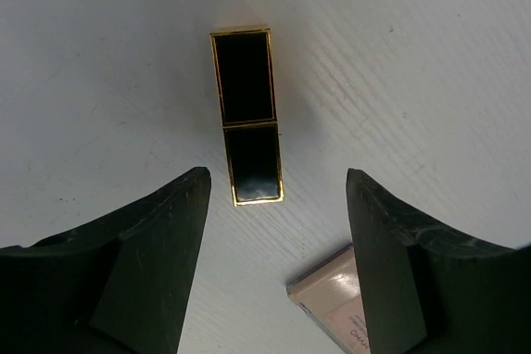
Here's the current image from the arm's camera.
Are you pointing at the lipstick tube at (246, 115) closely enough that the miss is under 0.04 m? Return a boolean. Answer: True
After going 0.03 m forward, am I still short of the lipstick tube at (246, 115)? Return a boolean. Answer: False
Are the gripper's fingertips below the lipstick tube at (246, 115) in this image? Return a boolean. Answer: True
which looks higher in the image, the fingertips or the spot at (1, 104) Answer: The spot at (1, 104)
